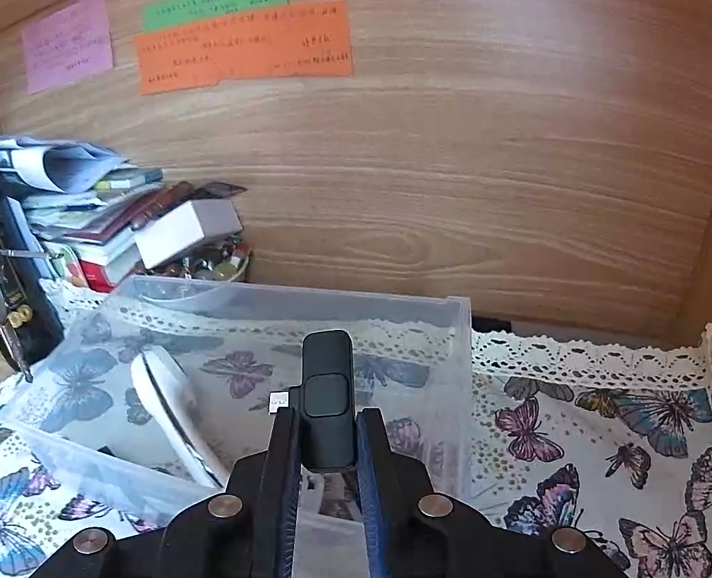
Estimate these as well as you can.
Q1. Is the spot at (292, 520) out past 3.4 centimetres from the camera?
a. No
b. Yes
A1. b. Yes

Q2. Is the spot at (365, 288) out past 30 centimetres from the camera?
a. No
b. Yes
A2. b. Yes

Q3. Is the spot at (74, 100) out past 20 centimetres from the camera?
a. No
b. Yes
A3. b. Yes

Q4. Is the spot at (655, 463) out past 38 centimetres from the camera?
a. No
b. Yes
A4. a. No

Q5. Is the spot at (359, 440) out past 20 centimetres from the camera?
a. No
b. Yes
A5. a. No

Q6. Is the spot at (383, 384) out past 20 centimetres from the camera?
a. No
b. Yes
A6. b. Yes

